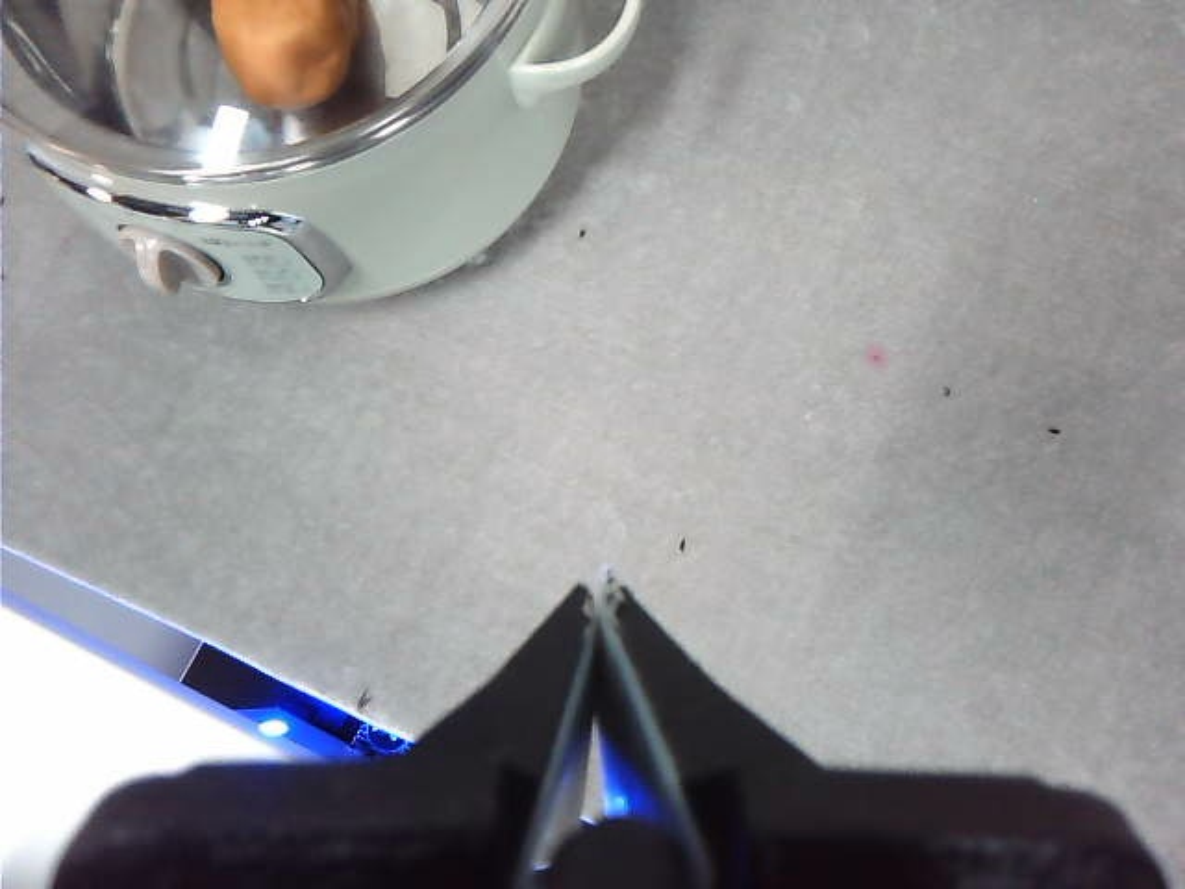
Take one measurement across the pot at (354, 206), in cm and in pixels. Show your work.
True size ≈ 21.2 cm
Edge pixels: (23, 151), (561, 151)
Apparent size = 561 − 23 = 538 px
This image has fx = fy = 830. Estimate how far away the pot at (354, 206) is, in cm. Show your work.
Distance from the camera = focal length × true size / apparent size = 830 × 21.2 / 538 = 32.7 cm
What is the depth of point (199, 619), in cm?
39.5
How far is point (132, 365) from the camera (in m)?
0.419
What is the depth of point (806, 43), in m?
0.446
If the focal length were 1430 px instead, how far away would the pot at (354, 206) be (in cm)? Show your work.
Distance from the camera = focal length × true size / apparent size = 1430 × 21.2 / 538 = 56.3 cm
